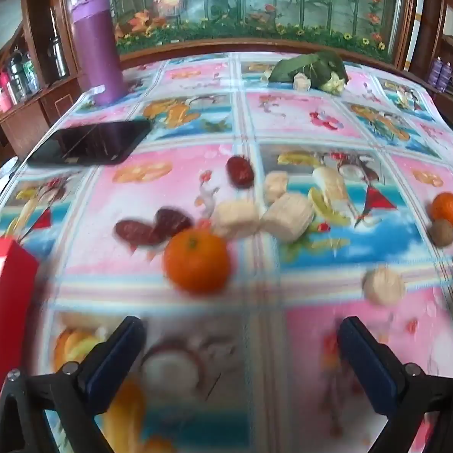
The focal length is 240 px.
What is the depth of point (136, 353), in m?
0.10
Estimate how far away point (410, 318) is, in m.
0.11
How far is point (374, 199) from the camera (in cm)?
16.4
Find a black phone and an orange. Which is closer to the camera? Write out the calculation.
Black phone: pixel (107, 143), depth ≈ 19.4 cm
Orange: pixel (196, 257), depth ≈ 10.5 cm
Compare the depths: 10.5 < 19.4
Closer to the camera: orange
